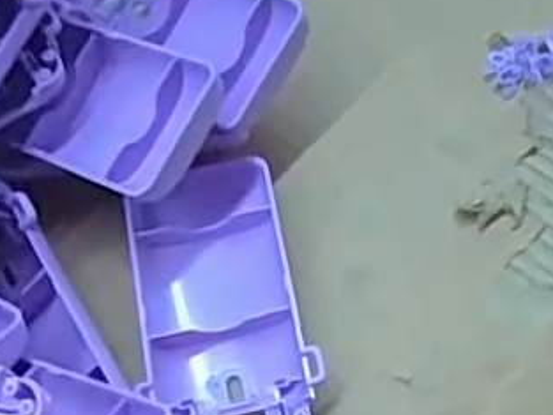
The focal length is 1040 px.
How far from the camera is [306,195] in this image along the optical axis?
13.07 inches

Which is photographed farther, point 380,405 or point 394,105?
point 394,105

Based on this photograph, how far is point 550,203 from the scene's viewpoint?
1.047 feet

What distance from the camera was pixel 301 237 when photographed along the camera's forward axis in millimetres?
326

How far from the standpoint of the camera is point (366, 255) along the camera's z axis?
0.32 metres

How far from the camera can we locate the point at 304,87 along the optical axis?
0.35m

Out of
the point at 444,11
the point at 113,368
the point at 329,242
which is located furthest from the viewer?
the point at 444,11

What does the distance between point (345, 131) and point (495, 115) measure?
0.05 m

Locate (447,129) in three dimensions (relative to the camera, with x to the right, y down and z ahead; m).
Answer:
(0.056, -0.025, 0.337)

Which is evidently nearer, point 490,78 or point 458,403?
point 458,403

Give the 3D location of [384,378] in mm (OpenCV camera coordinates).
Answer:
(31, 50, 300)

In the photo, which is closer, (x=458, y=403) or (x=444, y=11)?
(x=458, y=403)

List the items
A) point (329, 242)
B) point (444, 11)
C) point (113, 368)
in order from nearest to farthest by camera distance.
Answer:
point (113, 368)
point (329, 242)
point (444, 11)

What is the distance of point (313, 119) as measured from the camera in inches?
13.54

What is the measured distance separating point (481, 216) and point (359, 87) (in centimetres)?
6.3

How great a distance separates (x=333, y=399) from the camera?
0.30 m

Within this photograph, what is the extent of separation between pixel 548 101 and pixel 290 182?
0.09 meters

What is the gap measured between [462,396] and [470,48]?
12.2 cm

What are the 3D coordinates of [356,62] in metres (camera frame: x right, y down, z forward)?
(0.027, -0.049, 0.352)

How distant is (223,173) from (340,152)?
40 mm

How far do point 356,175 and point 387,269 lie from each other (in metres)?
0.04

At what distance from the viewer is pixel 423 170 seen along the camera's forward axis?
1.086ft

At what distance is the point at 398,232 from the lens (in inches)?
12.69
